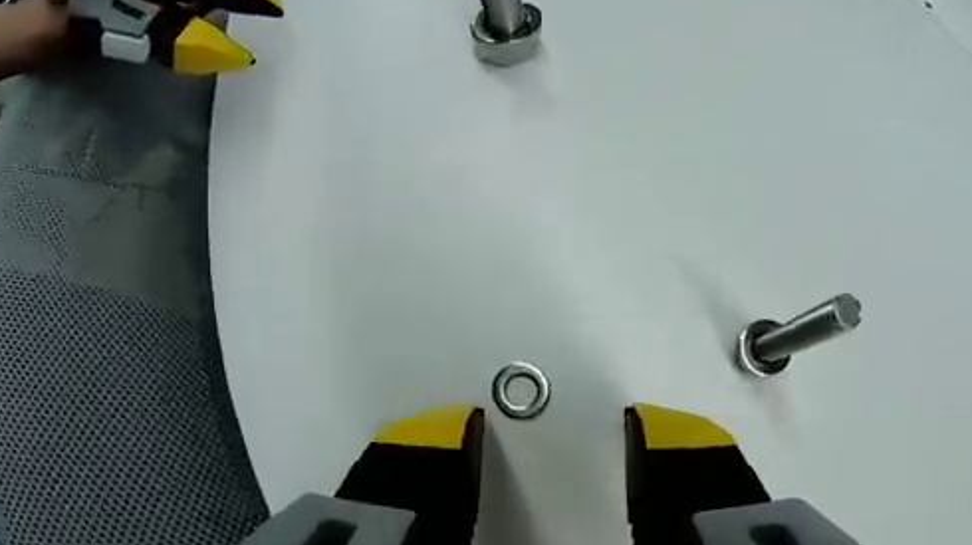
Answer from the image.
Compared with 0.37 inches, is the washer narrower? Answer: no
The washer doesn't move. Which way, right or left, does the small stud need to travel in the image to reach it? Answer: left
